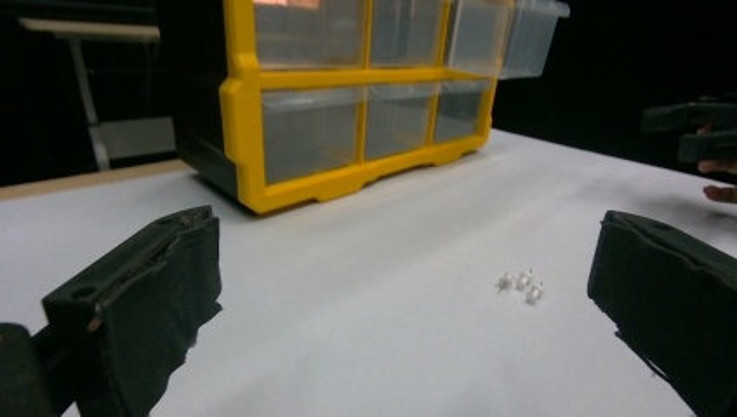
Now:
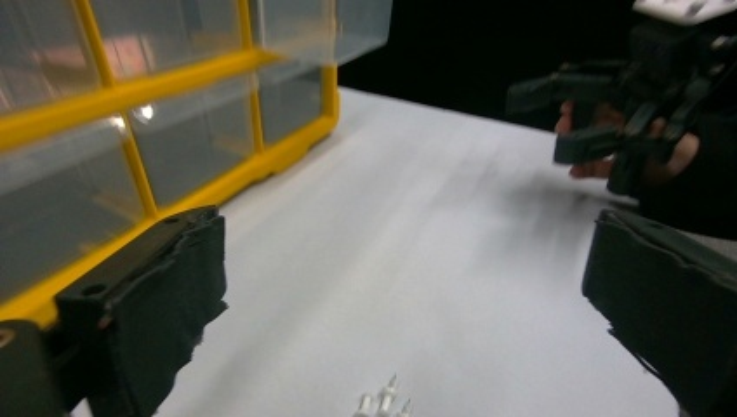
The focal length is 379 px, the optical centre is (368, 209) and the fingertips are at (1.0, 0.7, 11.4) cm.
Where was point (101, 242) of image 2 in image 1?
[323, 169]
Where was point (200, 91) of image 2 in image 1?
[407, 85]
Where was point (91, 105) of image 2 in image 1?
[351, 75]
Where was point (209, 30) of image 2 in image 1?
[411, 56]
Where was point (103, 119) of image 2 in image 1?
[353, 86]
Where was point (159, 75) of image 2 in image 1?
[388, 69]
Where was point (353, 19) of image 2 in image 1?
[519, 52]
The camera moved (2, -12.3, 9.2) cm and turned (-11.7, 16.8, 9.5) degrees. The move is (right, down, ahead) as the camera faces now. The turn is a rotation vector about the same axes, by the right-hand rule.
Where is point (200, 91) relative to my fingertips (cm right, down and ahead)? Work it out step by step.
In image 1: (407, 85)
Lens distortion: small
Without the rotation = (407, 85) rotated by (11.7, -16.8, -9.5) degrees = (262, -8)
Parallax in y = -8 - 91 = -99 px
Pixels from centre = -8 - 209 = -217 px
Depth = (focal length × move down - pixels from centre × move ahead) / parallax = (379 × (-12.3) - (-217) × 9.2) / (-99) = (-4661.7 - (-1996.4)) / (-99) = -2665.3 / (-99) = 26.9 cm
Right of the camera = (x - centre x) × depth / focal length = (200 - 368) × 26.9 / 379 = -11.9 cm
Down from the camera = (y - centre y) × depth / focal length = (91 - 209) × 26.9 / 379 = -8.4 cm
From the fingertips = (right, down, depth) - fingertips = (-11.9, -8.4, 26.9) - (1.0, 0.7, 11.4) = (-12.9, -9.1, 15.5) cm
Between the fingers? no
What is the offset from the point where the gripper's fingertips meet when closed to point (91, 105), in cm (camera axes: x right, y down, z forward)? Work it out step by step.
In image 1: (351, 75)
Lens distortion: small
Without the rotation = (351, 75) rotated by (11.7, -16.8, -9.5) degrees = (193, -19)
Parallax in y = -19 - 105 = -124 px
Pixels from centre = -19 - 209 = -228 px
Depth = (focal length × move down - pixels from centre × move ahead) / parallax = (379 × (-12.3) - (-228) × 9.2) / (-124) = (-4661.7 - (-2097.6)) / (-124) = -2564.1 / (-124) = 20.7 cm
Right of the camera ≈ -15.4 cm
Down from the camera ≈ -5.7 cm
From the fingertips = (right, down, depth) - fingertips = (-15.4, -5.7, 20.7) - (1.0, 0.7, 11.4) = (-16.4, -6.4, 9.3) cm
Between the fingers? no
